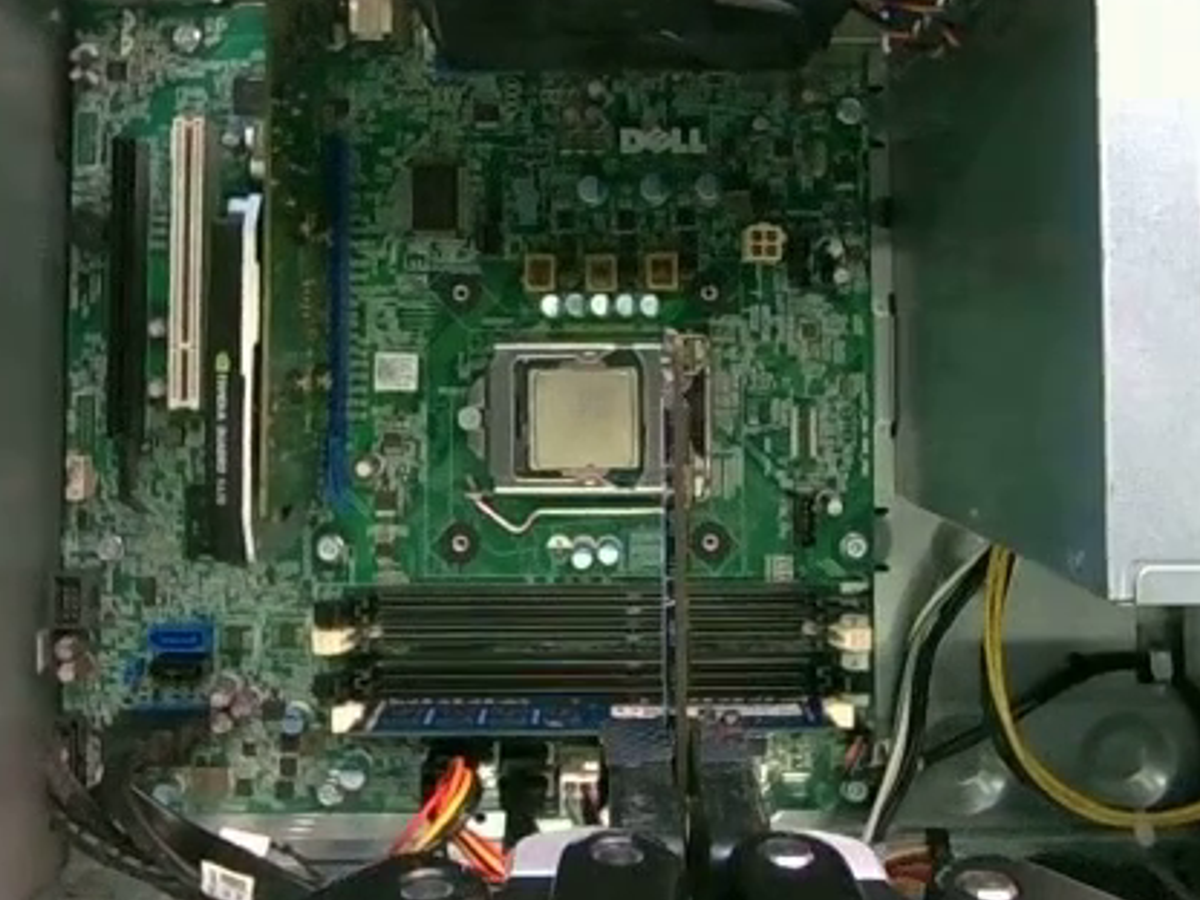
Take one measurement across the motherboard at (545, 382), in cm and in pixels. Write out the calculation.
Physical span: about 24.1 cm
Edges: (70, 382), (872, 382)
Apparent span = 872 - 70 = 802 px
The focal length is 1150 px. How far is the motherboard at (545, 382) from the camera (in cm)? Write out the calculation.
Distance = focal length * physical span / apparent span = 1150 * 24.1 / 802 = 34.6 cm
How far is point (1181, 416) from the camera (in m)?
0.205
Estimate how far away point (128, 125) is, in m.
0.347
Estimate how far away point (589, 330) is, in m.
0.345
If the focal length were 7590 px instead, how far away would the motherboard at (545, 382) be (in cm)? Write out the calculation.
Distance = focal length * physical span / apparent span = 7590 * 24.1 / 802 = 228.1 cm
